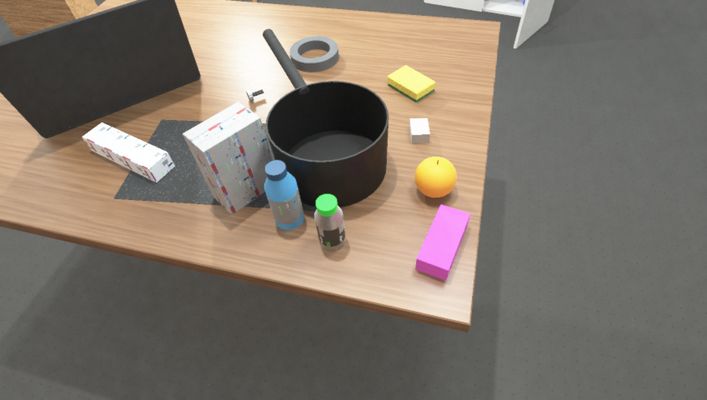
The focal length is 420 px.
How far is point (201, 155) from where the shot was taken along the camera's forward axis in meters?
0.620

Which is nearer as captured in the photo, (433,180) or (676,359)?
(433,180)

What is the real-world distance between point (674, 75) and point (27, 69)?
2.351 m

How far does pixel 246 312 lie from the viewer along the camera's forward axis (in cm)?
129.0

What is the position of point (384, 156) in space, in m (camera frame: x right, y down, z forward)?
(0.052, -0.073, 0.705)

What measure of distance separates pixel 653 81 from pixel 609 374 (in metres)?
1.412

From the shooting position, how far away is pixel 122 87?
87.7 cm

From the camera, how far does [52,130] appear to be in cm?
86.1

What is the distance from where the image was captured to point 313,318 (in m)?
1.266

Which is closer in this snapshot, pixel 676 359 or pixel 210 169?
pixel 210 169

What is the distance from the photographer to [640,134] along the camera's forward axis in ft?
5.505

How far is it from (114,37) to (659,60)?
7.384ft

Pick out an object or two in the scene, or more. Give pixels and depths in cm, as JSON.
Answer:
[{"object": "box", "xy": [129, 152], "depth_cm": 77.5}, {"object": "laptop", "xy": [97, 65], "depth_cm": 81.0}, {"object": "block", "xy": [419, 130], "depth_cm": 79.3}]

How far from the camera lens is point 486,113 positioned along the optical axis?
84.4 centimetres

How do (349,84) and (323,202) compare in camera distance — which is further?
(349,84)

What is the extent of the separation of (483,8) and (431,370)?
78.70 inches

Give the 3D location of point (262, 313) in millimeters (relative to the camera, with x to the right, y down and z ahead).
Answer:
(-278, 346, 1285)

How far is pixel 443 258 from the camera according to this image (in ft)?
1.988
